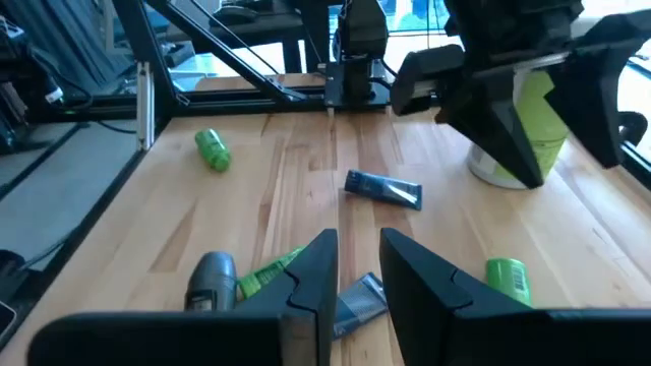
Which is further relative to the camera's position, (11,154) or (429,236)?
(11,154)

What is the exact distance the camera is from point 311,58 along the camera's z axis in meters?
0.919

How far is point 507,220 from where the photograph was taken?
1.302 feet

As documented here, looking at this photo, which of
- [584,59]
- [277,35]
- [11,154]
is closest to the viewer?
[584,59]

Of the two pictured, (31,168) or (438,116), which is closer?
(438,116)

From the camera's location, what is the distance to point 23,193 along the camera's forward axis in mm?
1737

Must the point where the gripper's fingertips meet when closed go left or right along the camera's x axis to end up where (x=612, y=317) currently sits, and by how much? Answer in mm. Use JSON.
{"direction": "right", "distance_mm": 19}

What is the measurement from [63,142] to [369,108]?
2354 mm

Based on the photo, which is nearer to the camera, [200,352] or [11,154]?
[200,352]

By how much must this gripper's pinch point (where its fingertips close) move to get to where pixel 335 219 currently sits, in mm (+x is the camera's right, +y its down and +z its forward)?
(-7, 27, 301)

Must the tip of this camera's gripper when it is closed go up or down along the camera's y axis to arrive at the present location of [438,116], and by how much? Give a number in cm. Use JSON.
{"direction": "up", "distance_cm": 6.5}

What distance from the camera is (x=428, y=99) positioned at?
0.233 metres

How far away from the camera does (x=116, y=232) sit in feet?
1.331

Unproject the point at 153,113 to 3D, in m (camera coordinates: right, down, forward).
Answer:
(-0.310, -0.119, 0.564)

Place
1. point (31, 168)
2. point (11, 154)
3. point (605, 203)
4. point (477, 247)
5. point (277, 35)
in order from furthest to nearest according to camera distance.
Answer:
point (11, 154) → point (31, 168) → point (277, 35) → point (605, 203) → point (477, 247)

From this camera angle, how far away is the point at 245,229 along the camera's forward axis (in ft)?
1.322

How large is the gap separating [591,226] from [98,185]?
65.8 cm

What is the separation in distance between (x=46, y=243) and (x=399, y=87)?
44.6 centimetres

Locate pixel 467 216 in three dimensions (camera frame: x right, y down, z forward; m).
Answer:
(0.167, 0.042, 0.404)

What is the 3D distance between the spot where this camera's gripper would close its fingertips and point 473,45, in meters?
0.180

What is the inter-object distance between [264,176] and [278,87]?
201 mm

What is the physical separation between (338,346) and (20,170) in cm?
244.7

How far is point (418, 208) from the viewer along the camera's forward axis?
1.359 ft

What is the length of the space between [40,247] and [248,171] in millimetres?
262

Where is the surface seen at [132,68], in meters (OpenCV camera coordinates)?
(-1.733, -0.988, 2.825)

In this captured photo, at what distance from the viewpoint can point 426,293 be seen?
2.61 inches

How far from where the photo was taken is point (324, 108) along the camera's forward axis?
61.6cm
